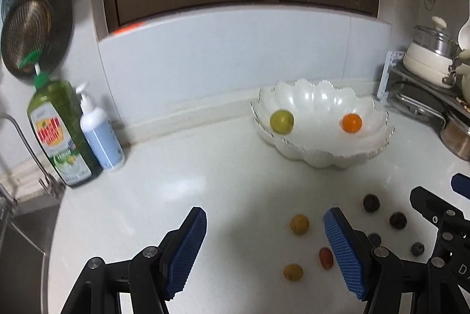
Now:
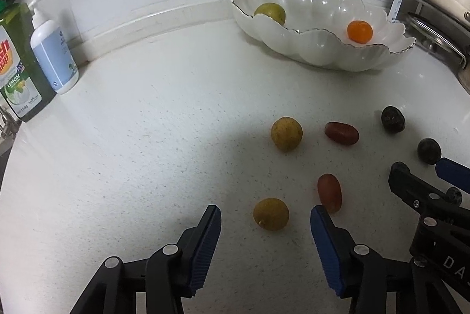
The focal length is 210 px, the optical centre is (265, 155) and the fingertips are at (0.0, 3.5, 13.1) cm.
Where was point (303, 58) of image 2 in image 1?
[308, 163]
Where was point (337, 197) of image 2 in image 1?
[330, 260]
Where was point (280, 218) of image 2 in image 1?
[297, 274]
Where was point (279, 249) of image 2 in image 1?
[294, 294]
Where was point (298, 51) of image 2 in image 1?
[305, 161]
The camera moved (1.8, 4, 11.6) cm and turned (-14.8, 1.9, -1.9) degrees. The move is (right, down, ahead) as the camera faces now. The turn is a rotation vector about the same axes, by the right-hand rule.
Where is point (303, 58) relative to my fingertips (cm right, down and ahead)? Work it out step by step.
Same point in image 1: (308, 163)
Lens distortion: too large to triangulate
Estimated depth ≈ 22.1 cm
Right of the camera ≈ 4.4 cm
Down from the camera ≈ -11.2 cm
From the fingertips = (right, down, depth) − fingertips = (4.4, -11.2, 22.1) − (0.0, 3.5, 13.1) = (4.4, -14.7, 9.0) cm
Between the fingers? no
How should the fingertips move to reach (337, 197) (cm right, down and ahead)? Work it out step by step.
Same point in image 1: (330, 260)
Lens distortion: too large to triangulate
Estimated depth ≈ 14.3 cm
Right of the camera ≈ 5.2 cm
Down from the camera ≈ 3.0 cm
From the fingertips = (right, down, depth) − fingertips = (5.2, 3.0, 14.3) − (0.0, 3.5, 13.1) = (5.2, -0.5, 1.2) cm
Between the fingers? no
